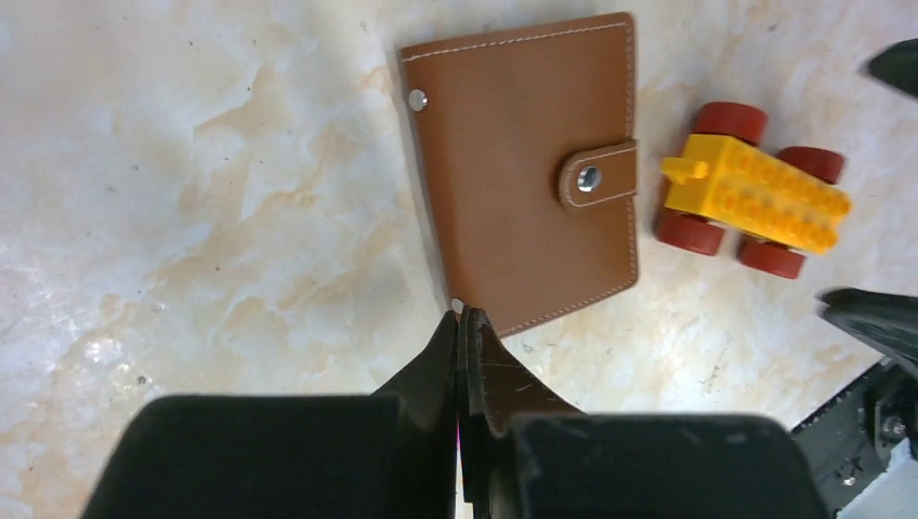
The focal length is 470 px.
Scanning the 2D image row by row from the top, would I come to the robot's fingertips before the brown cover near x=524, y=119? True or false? False
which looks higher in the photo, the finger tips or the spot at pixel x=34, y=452 The finger tips
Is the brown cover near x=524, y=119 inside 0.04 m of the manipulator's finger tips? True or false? False
